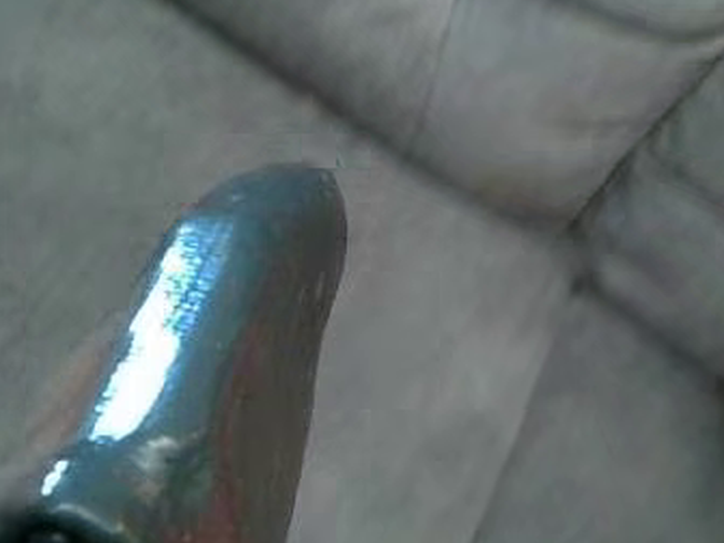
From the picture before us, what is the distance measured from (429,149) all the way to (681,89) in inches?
5.77

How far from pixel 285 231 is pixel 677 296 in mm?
475

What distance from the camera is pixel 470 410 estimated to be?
45.1cm

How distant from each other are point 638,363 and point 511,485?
0.419ft

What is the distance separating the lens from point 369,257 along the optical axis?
18.30 inches

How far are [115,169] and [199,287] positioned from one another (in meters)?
0.380

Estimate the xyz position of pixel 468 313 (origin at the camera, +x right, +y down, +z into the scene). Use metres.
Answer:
(0.059, 0.022, 0.480)

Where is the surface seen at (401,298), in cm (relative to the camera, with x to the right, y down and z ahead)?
(2.2, 1.3, 46.1)

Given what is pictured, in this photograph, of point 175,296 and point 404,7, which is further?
point 404,7

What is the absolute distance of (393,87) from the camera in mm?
486

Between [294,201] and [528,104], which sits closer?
[294,201]

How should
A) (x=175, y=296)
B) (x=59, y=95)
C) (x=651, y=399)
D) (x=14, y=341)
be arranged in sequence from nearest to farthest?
(x=175, y=296), (x=14, y=341), (x=59, y=95), (x=651, y=399)

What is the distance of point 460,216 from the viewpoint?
0.514m

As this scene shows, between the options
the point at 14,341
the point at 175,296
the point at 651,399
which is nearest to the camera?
the point at 175,296

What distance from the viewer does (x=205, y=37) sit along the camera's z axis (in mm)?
503

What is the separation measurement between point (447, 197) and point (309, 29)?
126 millimetres

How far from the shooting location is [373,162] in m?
0.505

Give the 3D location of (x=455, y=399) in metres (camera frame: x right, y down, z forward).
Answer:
(0.049, 0.065, 0.448)

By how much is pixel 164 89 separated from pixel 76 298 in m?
0.138

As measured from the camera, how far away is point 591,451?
1.527 feet

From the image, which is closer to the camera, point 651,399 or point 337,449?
point 337,449

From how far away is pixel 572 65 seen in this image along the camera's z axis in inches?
18.24

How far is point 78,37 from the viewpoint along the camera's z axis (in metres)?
0.467
